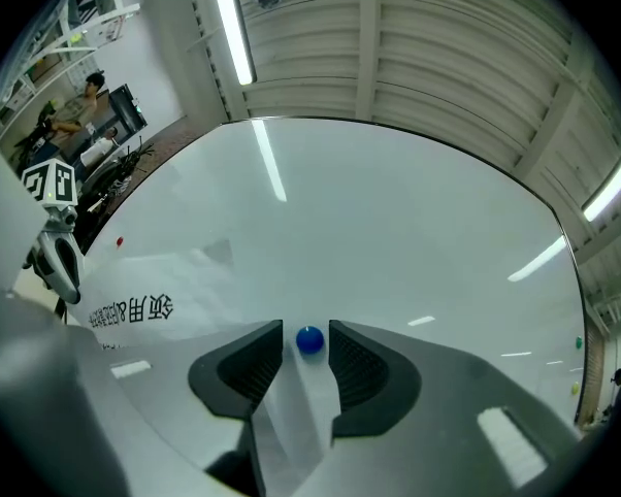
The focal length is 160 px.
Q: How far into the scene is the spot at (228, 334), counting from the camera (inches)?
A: 4.5 inches
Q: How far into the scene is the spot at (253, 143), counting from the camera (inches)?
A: 11.7 inches
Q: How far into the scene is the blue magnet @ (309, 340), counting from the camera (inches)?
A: 3.7 inches
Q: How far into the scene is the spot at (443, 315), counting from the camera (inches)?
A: 3.9 inches
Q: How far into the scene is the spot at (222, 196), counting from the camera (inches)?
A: 7.9 inches
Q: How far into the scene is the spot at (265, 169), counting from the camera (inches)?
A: 8.9 inches
